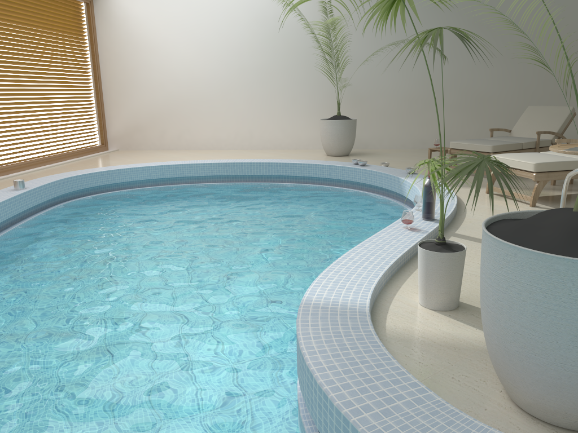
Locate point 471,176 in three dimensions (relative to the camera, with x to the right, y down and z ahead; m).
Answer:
(2.43, -0.54, 6.65)

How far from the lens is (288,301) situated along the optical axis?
11.2 ft

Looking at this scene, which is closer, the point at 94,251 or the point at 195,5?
the point at 94,251

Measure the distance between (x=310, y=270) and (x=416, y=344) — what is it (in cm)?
175

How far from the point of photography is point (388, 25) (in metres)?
9.30

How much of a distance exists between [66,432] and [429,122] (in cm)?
878

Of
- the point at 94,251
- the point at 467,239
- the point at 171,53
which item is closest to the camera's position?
the point at 467,239

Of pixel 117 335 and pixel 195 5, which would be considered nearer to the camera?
pixel 117 335

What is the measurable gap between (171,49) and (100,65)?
154 cm

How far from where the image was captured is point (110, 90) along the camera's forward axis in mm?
10252

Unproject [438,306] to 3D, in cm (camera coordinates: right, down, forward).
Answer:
(78, 47, 261)

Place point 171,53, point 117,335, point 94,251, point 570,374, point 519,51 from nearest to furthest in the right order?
point 570,374 < point 117,335 < point 94,251 < point 519,51 < point 171,53

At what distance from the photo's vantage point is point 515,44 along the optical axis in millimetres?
9119

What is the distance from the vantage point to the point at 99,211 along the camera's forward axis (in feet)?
20.1

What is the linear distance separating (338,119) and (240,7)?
3.01 metres

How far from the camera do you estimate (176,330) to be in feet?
9.89

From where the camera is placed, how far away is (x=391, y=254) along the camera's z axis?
3.28 meters

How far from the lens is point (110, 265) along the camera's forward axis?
4.18 metres

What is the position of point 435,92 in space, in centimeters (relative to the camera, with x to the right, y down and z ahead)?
(278, -235, 948)

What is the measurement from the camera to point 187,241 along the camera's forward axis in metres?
4.83

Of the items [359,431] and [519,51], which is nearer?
[359,431]

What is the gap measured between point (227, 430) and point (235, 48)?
8731mm

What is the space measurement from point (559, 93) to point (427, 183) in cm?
675
